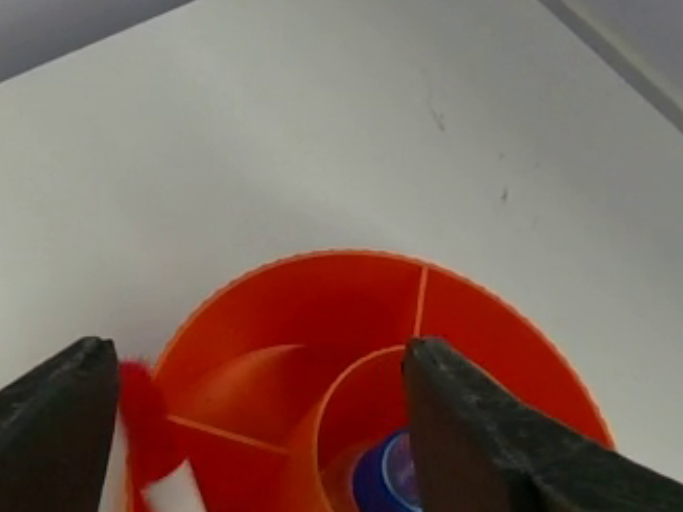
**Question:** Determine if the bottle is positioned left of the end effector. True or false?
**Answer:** false

